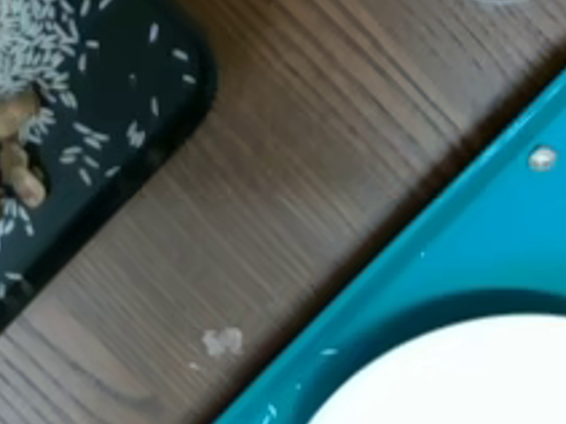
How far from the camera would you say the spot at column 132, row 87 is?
About 0.316m from the camera.
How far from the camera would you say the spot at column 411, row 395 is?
About 0.330m from the camera.
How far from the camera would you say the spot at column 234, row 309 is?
About 0.336m from the camera.
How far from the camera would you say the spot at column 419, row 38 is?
About 0.311m from the camera.
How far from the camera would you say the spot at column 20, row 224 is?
About 0.329m from the camera.
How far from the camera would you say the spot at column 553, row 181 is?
About 0.318m from the camera.
